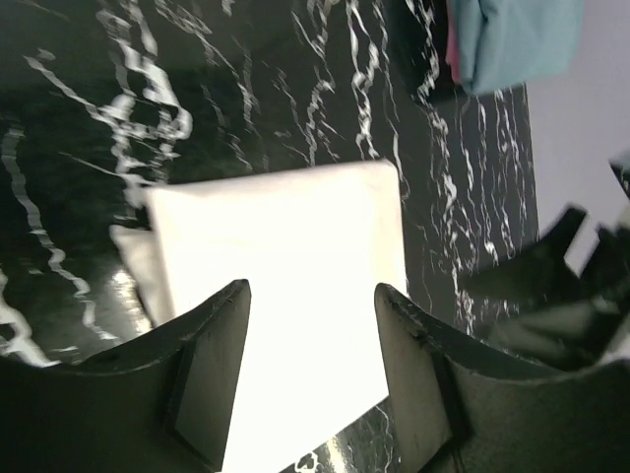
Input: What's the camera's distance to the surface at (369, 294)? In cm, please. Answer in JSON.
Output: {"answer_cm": 35.7}
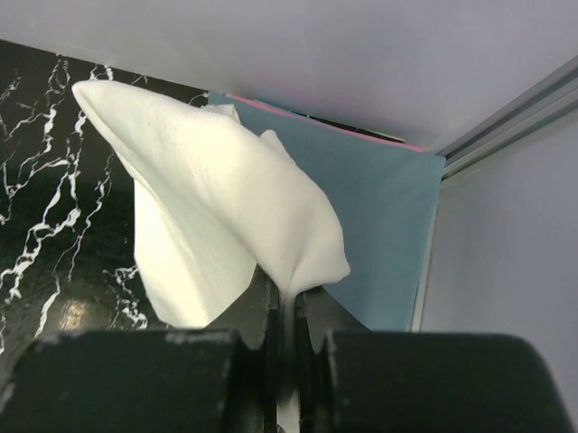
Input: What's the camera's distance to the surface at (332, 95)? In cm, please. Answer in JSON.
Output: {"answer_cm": 37.8}
